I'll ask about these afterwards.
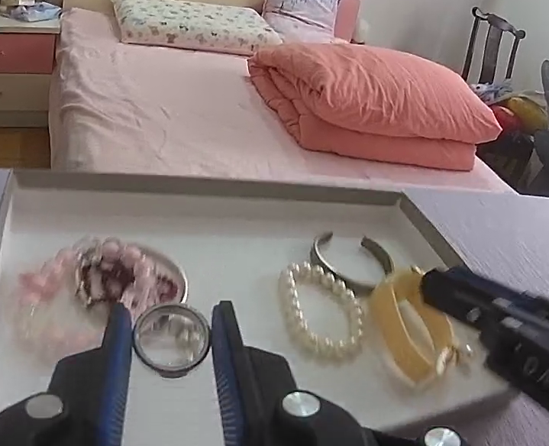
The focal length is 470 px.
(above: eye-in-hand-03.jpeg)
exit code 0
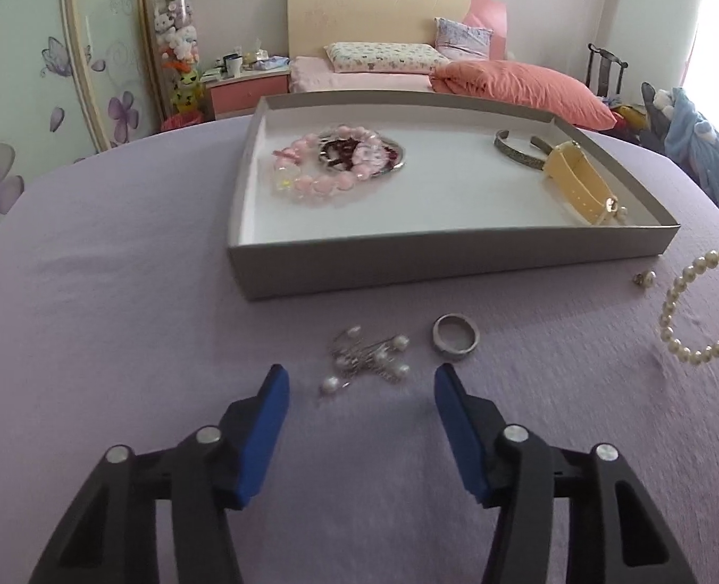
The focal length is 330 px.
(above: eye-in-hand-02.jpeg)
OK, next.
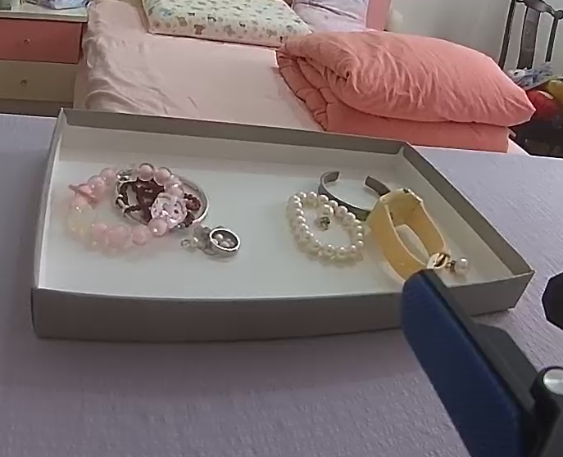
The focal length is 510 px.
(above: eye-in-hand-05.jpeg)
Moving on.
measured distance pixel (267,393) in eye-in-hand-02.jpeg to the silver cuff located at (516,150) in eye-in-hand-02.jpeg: 0.279 meters
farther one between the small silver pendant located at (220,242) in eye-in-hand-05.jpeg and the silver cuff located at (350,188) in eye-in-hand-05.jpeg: the silver cuff
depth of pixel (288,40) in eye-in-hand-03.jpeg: 1.902 meters
